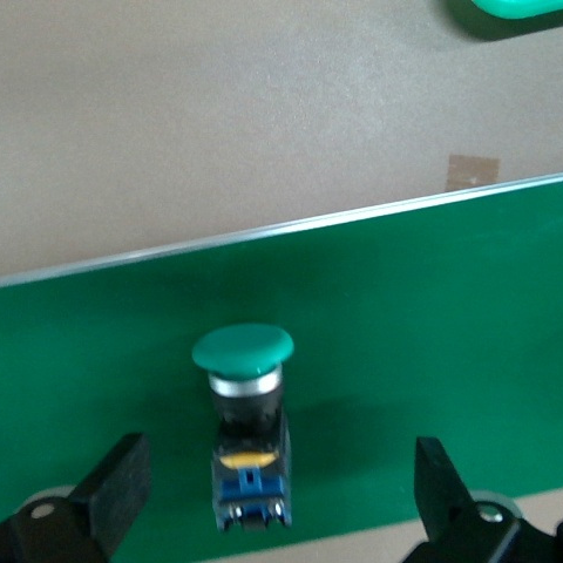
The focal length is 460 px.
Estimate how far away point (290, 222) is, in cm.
25.5
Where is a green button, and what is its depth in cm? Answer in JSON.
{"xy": [243, 422], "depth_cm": 18.6}
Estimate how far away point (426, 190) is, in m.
0.256
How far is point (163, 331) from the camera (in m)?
0.190
